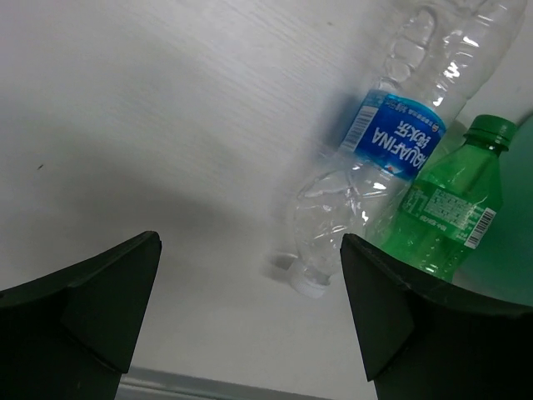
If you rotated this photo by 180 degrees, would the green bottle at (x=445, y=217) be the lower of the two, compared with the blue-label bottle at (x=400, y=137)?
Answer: no
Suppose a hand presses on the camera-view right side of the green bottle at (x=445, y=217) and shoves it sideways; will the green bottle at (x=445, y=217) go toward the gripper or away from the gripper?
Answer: toward the gripper
